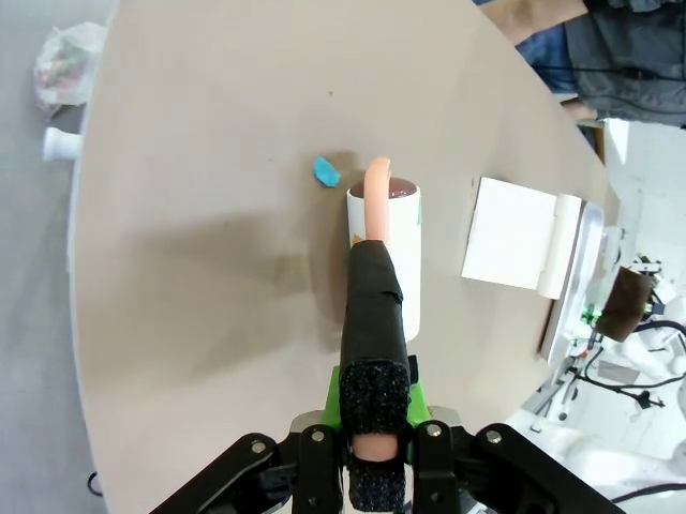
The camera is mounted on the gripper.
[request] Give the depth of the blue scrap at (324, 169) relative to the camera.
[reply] Approximately 22.4 centimetres.
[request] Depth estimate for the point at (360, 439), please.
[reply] Approximately 10.3 centimetres.
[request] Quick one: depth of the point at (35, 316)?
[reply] Approximately 75.4 centimetres.
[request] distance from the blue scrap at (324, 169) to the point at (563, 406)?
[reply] Approximately 269.5 centimetres.
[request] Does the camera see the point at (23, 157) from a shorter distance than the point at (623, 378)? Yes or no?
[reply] Yes.
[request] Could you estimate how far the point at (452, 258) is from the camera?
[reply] Approximately 35.9 centimetres.
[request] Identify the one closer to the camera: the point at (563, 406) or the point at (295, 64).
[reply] The point at (295, 64).
